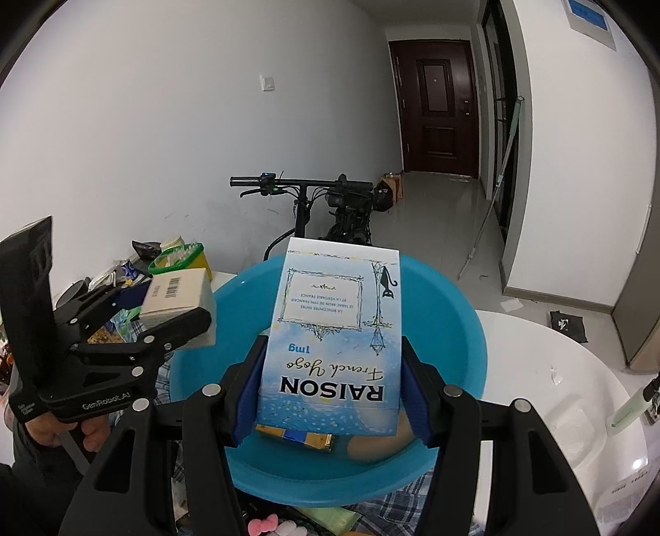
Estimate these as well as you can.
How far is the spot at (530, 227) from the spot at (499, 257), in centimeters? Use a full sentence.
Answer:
A straight line from the spot at (530, 227) to the spot at (499, 257) would be 69.6 cm long.
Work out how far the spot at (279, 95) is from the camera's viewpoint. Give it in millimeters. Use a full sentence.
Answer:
The spot at (279, 95) has a depth from the camera of 1085 mm.
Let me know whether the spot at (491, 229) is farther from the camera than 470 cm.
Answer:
No.
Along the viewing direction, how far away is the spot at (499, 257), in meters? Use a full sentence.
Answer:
The spot at (499, 257) lies at roughly 1.665 m from the camera.
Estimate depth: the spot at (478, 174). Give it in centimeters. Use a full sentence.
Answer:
Measured from the camera, the spot at (478, 174) is 315.5 cm away.
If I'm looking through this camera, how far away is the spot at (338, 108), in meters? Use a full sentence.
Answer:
From the viewpoint of this photo, the spot at (338, 108) is 1.643 m away.
